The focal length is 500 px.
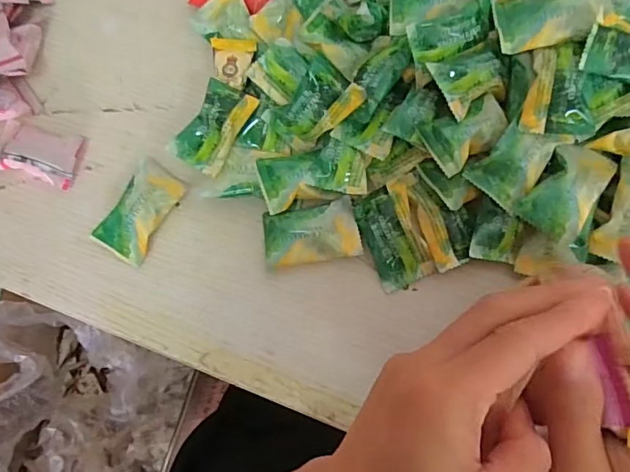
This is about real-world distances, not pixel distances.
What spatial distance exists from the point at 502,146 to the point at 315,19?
0.153 metres

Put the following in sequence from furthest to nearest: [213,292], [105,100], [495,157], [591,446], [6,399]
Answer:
[6,399], [105,100], [213,292], [495,157], [591,446]

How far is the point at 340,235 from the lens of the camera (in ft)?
1.080

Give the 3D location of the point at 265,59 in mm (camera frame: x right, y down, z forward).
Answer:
(-33, -120, 337)

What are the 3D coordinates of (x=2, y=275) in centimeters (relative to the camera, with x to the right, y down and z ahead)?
(-22.3, 2.9, 35.4)

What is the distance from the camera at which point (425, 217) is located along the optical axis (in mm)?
326

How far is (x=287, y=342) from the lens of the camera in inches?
13.03

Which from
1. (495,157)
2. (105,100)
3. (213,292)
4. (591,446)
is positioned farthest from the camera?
(105,100)

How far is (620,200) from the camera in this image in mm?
303

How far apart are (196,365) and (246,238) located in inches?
3.60

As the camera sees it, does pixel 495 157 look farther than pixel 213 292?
No

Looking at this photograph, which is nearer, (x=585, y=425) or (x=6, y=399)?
(x=585, y=425)

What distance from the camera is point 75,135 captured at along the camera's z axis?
1.199 feet

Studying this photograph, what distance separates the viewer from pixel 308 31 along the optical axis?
342 millimetres

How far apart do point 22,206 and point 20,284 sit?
0.058m

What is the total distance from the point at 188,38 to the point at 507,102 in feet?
0.780

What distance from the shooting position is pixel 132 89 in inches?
14.86

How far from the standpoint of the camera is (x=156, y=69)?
0.377 m

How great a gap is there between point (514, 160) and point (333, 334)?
0.159 m

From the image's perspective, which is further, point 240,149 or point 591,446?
point 240,149

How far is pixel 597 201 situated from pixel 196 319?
0.270m

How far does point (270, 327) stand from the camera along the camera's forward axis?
333 millimetres

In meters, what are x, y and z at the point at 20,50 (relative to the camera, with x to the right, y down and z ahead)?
(-0.222, -0.140, 0.374)
